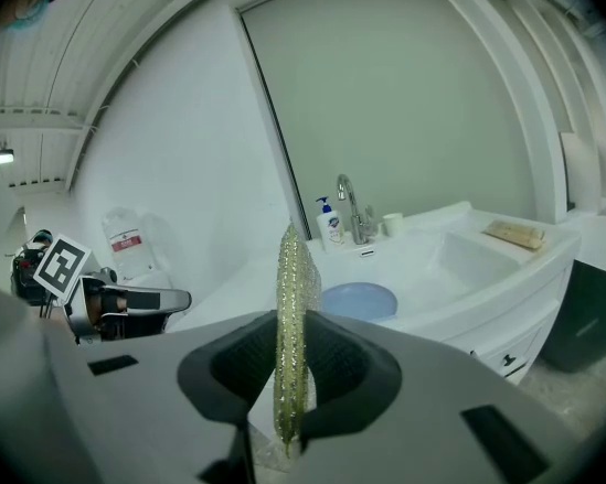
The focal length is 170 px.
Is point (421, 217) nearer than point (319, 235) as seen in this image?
Yes

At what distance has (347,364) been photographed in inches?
2.64

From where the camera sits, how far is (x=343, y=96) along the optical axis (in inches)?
24.85

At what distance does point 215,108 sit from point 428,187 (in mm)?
1119

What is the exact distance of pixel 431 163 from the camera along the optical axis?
643 mm

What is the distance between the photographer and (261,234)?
73.8cm

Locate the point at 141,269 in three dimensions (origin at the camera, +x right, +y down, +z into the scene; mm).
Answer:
(-1047, 203, 818)

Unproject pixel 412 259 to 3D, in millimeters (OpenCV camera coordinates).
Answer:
(384, 67, 532)

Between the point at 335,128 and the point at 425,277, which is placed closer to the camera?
the point at 425,277

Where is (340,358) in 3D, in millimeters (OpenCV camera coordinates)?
(18, 57, 71)

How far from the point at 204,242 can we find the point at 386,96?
1.204 meters

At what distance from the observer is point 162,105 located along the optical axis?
644mm

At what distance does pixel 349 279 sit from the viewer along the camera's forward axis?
1.912 feet

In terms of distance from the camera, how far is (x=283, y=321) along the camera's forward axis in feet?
0.318

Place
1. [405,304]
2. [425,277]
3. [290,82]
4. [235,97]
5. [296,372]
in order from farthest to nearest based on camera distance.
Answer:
[290,82] > [235,97] > [425,277] > [405,304] > [296,372]

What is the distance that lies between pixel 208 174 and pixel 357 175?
0.729 metres

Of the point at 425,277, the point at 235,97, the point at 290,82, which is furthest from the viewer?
the point at 290,82

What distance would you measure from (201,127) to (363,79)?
0.861 meters

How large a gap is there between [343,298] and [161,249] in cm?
116.5

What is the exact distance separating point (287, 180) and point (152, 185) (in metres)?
0.903

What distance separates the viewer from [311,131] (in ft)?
2.331

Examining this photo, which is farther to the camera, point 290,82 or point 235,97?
point 290,82

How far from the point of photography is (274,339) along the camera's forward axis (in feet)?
0.306
